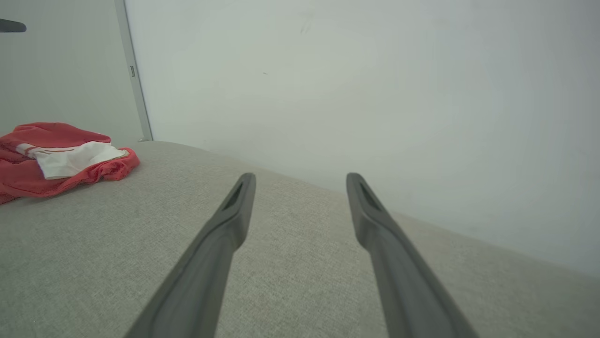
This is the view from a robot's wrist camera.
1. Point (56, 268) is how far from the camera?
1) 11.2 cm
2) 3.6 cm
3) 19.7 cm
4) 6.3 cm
3) 19.7 cm
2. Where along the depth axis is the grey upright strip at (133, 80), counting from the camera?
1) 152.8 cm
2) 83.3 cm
2) 83.3 cm
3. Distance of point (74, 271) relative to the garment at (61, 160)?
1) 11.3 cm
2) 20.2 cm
2) 20.2 cm
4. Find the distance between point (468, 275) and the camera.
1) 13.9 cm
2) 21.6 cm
2) 21.6 cm
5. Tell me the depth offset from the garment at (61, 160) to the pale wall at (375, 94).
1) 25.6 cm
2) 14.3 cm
2) 14.3 cm
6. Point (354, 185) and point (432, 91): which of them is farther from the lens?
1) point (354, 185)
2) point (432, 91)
2) point (432, 91)
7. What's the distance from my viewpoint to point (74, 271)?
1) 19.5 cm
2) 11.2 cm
1) 19.5 cm
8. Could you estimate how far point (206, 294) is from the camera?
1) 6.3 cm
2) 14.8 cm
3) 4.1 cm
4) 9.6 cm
1) 6.3 cm
